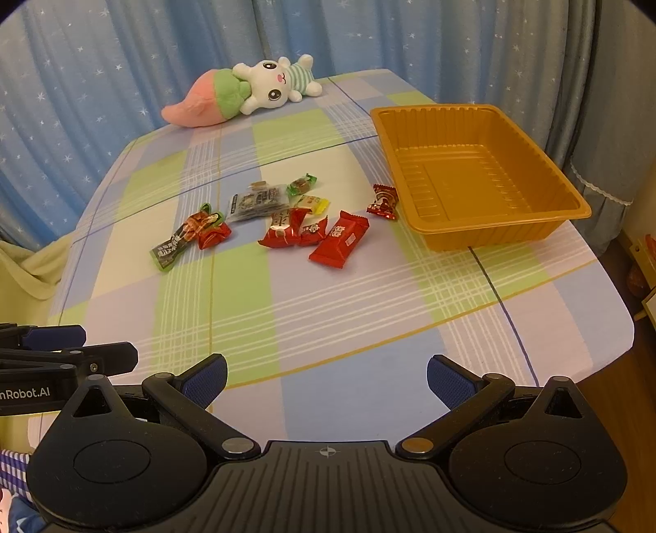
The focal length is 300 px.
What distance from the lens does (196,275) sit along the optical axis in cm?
35.4

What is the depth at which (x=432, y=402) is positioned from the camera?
0.23 m

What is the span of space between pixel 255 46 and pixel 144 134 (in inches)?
17.27

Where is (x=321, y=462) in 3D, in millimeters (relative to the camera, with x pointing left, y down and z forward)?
(1, 34, 52)

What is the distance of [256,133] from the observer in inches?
21.56

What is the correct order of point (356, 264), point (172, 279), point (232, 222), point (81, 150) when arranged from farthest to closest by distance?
point (81, 150) → point (232, 222) → point (172, 279) → point (356, 264)

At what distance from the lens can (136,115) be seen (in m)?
0.70

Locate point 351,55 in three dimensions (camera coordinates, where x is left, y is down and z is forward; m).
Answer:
(-0.074, -0.658, 0.705)

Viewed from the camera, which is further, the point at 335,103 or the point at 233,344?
the point at 335,103

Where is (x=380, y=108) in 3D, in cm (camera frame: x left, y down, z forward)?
(-8.1, -26.5, 40.4)

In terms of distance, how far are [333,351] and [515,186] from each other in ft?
1.09

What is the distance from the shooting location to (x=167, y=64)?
2.053ft

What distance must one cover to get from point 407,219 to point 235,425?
0.24 m

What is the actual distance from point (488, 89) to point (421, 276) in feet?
3.56

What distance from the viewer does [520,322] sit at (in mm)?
252

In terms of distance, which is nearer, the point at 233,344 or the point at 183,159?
the point at 233,344

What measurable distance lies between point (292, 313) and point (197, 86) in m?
0.58

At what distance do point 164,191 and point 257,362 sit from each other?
393 mm

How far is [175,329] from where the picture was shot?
313 millimetres

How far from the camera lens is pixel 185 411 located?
0.07m

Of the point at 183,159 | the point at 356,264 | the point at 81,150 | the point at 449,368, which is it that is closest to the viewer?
the point at 449,368

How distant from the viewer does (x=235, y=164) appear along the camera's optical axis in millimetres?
487
